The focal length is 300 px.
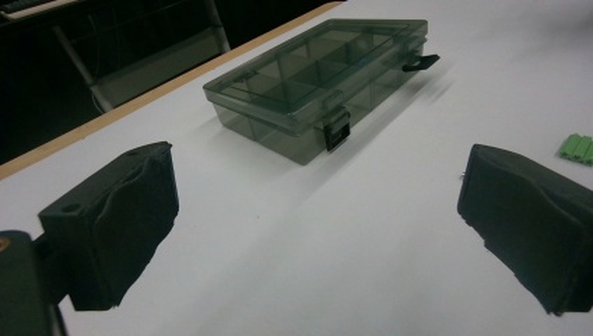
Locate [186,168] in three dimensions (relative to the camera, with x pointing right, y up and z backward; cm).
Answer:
(-10.2, -0.1, -28.1)

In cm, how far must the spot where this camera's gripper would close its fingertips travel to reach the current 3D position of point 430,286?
9.6

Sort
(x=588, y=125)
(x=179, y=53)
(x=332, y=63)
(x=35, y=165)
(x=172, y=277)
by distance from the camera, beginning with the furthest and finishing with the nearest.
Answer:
(x=179, y=53)
(x=35, y=165)
(x=332, y=63)
(x=588, y=125)
(x=172, y=277)

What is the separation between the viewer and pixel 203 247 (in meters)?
0.206

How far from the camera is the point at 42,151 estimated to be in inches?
16.07

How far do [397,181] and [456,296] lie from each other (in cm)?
8.7

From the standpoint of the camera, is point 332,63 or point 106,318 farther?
point 332,63

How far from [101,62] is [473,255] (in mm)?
1831

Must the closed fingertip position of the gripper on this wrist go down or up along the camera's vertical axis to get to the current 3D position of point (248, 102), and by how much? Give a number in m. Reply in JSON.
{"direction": "up", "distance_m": 0.057}

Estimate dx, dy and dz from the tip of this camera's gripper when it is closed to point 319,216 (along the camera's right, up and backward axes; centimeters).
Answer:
(0.6, -3.1, -9.6)

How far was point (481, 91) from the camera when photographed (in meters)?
0.283

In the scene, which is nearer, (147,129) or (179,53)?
(147,129)

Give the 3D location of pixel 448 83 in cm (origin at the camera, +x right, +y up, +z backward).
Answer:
(15.4, 8.6, -30.6)

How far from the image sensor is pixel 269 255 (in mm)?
191

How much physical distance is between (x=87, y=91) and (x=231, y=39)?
909mm

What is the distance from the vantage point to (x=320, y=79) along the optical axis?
30.9cm

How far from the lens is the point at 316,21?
551 millimetres

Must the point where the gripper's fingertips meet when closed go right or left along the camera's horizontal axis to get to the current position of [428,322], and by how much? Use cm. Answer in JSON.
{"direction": "right", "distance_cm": 5.4}

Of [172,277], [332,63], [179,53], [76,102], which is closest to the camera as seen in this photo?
[172,277]

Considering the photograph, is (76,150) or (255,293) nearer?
(255,293)

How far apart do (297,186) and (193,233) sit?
0.271 feet

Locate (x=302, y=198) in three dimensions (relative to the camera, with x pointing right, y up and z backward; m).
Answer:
(0.005, -0.022, -0.223)

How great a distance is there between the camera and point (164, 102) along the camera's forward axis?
40.7cm

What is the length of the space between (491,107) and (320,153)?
15.4 cm

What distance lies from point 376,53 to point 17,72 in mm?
1664

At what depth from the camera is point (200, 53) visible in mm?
1831

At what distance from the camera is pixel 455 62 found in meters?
0.336
